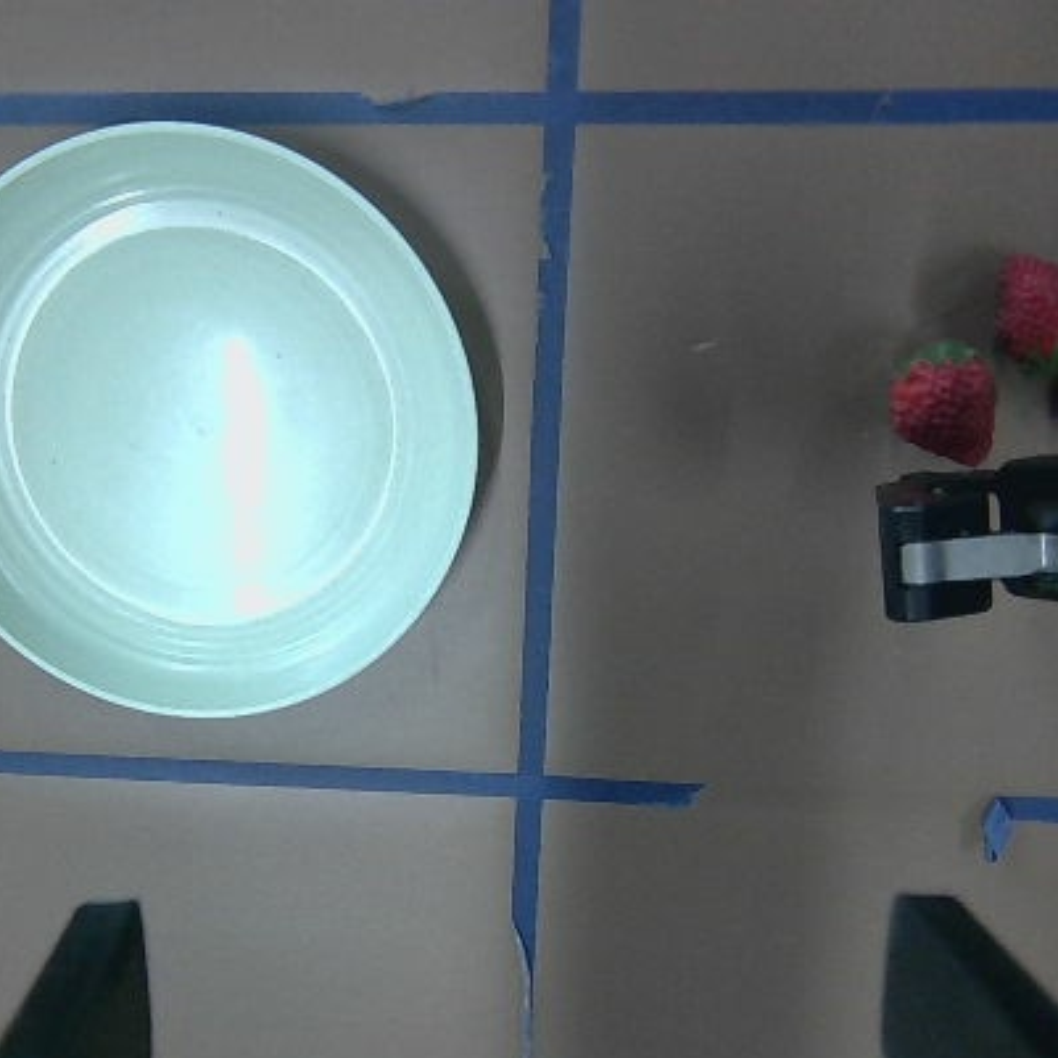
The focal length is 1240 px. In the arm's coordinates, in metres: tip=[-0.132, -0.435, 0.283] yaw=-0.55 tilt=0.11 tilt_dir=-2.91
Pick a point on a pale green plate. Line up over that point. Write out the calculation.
Pale green plate: at (188, 447)
Going straight down, the gripper lands at: (540, 509)
Error right in the image: about -0.122 m
Error up in the image: about 0.024 m
Image right, in the arm's axes = (cos(yaw), sin(yaw)) = (cos(-0.55), sin(-0.55)) = (0.853, -0.523)
Image up, in the arm's axes = (-sin(yaw), cos(yaw)) = (0.523, 0.853)
Move = error right * image right + error up * image up = -0.122 * (0.853, -0.523) + 0.024 * (0.523, 0.853) = (-0.092, 0.084) m
Goal = tip + move = (-0.132, -0.435) + (-0.092, 0.084) = (-0.224, -0.351) m
Length of the move = sqrt((-0.092)^2 + 0.084^2) = 0.125 m
Lined up before moving (within 0.02 m)? 0.125 >= 0.02, so no
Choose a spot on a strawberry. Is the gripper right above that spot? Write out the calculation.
Strawberry: at (945, 389)
Going straight down, the gripper lands at: (540, 509)
Error right in the image: about 0.125 m
Error up in the image: about 0.043 m
Image right, in the arm's axes = (cos(yaw), sin(yaw)) = (cos(-0.55), sin(-0.55)) = (0.853, -0.523)
Image up, in the arm's axes = (-sin(yaw), cos(yaw)) = (0.523, 0.853)
Move = error right * image right + error up * image up = 0.125 * (0.853, -0.523) + 0.043 * (0.523, 0.853) = (0.129, -0.029) m
Goal = tip + move = (-0.132, -0.435) + (0.129, -0.029) = (-0.003, -0.464) m
Length of the move = sqrt(0.129^2 + (-0.029)^2) = 0.132 m
Lined up (within 0.02 m)? 0.132 >= 0.02, so no
